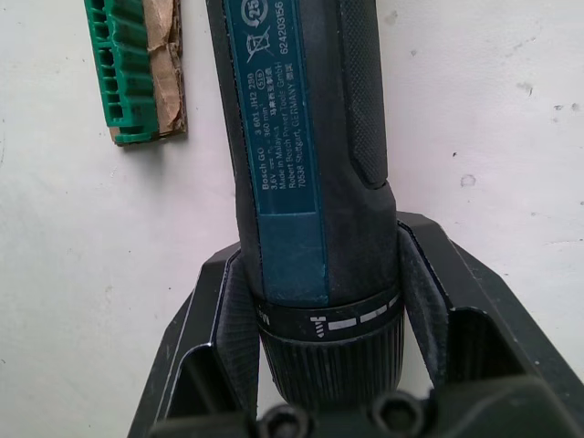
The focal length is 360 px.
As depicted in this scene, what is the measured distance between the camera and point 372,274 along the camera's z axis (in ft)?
0.245

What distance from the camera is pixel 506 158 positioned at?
0.094 meters

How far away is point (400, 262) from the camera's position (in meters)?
0.083

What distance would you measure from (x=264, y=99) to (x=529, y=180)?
7.5 cm

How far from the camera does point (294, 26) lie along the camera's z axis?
0.063 metres

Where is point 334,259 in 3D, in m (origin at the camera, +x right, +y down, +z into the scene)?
(0.009, 0.009, 0.072)

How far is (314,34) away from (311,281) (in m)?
0.047

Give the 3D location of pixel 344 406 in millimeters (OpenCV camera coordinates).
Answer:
(12, 45, 83)

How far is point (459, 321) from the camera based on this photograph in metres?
0.061

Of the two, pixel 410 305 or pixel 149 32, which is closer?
pixel 410 305

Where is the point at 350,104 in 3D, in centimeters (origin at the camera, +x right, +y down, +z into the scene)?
(1.1, -2.1, 6.8)

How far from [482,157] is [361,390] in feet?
0.221

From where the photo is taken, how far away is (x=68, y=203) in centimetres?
13.0

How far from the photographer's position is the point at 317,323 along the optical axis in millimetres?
76

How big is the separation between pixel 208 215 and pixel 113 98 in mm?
44

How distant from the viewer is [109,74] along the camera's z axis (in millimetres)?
100

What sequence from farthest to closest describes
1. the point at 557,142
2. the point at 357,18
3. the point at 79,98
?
the point at 79,98
the point at 557,142
the point at 357,18

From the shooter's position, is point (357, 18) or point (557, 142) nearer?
point (357, 18)

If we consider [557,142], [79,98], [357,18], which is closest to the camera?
[357,18]

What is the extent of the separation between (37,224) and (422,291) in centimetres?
14.1

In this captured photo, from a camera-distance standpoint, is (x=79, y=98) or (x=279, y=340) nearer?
(x=279, y=340)

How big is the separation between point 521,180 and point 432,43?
0.043 m

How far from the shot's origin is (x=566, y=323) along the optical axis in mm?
102
